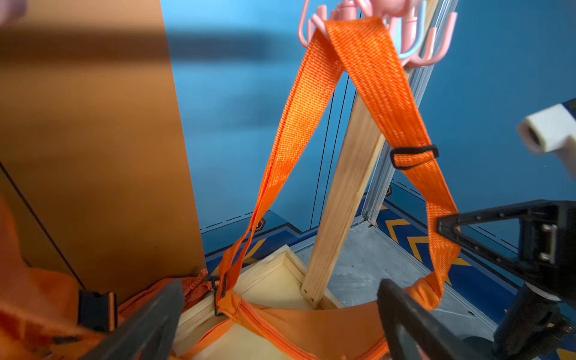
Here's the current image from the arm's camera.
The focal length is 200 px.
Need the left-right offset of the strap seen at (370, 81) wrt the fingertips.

Right 6.0 cm.

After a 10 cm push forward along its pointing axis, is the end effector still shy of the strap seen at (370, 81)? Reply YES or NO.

NO.

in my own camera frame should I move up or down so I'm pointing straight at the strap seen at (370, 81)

Up.

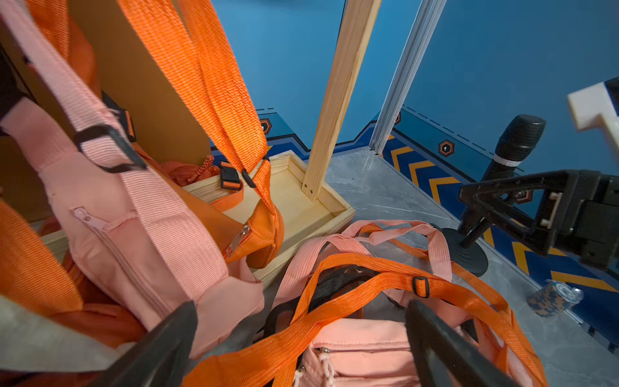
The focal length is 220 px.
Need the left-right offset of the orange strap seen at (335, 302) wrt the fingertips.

Right 4.7 cm.

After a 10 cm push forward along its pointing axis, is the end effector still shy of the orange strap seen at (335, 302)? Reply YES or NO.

YES.

